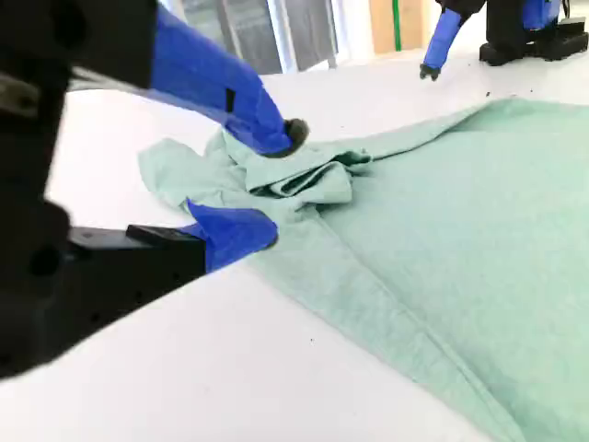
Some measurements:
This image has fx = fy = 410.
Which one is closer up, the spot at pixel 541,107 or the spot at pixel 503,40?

spot at pixel 541,107

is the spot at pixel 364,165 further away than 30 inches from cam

No.

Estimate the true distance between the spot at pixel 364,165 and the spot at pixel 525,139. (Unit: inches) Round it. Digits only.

5

